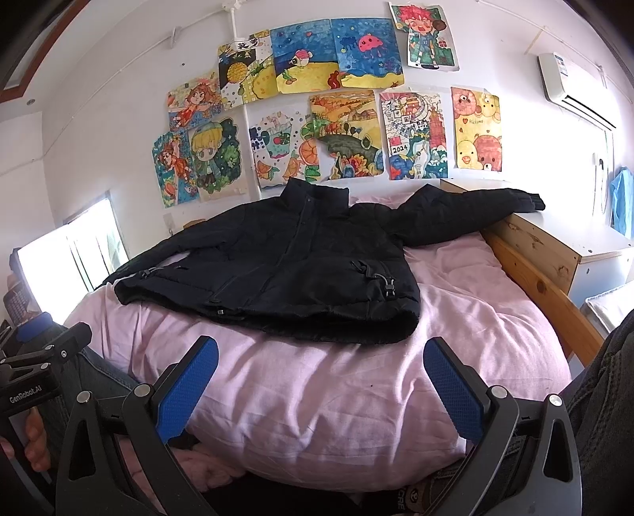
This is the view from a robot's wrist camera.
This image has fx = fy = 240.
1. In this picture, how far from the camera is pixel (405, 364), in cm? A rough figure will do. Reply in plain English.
23 centimeters or so.
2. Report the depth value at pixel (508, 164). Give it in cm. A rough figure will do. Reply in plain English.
Maybe 81 centimeters.
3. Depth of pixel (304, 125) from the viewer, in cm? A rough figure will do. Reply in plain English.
I'd say 86 centimeters.
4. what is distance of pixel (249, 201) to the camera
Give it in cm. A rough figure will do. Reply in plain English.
103 centimeters or so.
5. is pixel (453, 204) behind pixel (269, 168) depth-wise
nope
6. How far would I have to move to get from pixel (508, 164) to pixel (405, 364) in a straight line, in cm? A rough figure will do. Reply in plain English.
I get 115 centimeters.
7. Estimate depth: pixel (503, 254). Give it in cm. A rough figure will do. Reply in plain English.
46 centimeters.
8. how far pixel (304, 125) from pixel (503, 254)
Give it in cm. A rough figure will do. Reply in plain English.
I'd say 83 centimeters.
